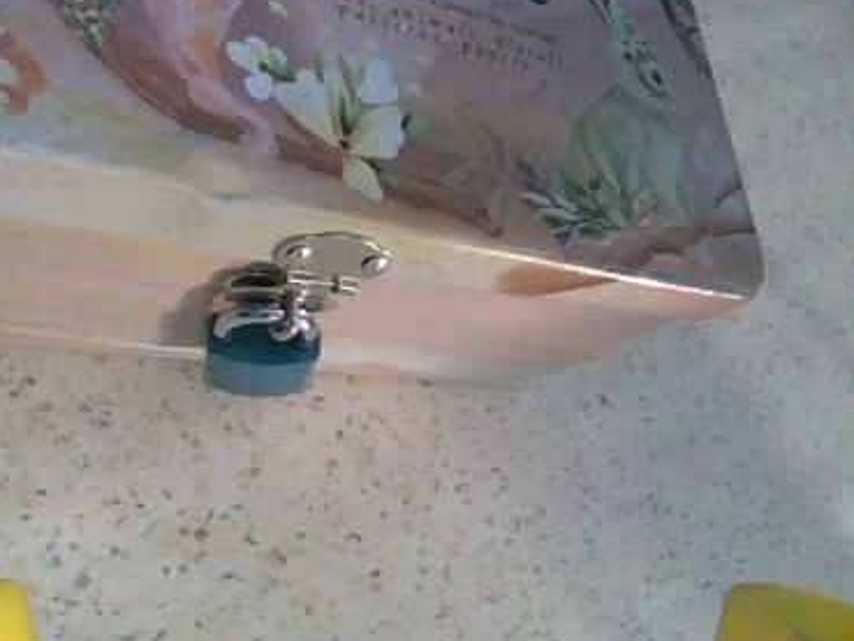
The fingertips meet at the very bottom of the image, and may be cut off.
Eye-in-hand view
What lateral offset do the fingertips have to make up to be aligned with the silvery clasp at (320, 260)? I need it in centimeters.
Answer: 1.0 cm to the left
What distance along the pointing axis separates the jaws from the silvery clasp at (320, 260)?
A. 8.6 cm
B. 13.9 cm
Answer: A
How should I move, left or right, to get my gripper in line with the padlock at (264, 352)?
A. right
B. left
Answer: B
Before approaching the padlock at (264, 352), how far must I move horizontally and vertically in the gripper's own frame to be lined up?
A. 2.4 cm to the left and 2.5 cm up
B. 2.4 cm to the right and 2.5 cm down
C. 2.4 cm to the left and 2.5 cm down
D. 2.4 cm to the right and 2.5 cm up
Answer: C
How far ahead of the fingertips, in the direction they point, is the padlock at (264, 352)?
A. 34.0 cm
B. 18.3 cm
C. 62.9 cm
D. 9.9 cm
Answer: D
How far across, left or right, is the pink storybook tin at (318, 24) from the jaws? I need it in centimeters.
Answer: 1.1 cm to the left
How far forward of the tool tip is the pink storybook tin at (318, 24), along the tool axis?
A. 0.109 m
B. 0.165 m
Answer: A
